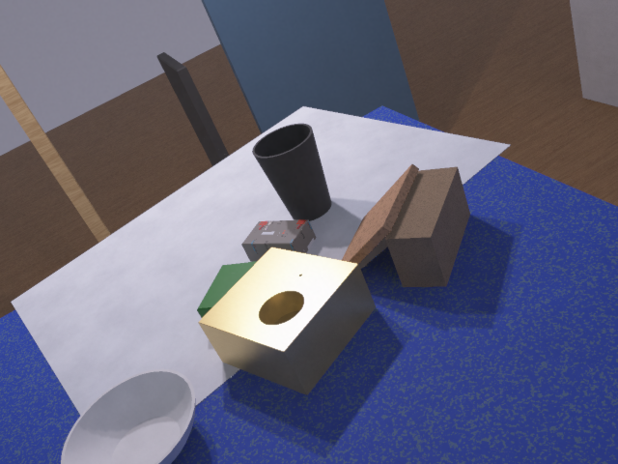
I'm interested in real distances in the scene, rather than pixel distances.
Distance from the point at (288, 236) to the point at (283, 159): 9.0 centimeters
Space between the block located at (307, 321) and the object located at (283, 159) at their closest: 11.7 centimeters
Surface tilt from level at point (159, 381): 61°
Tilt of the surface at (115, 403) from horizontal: 57°
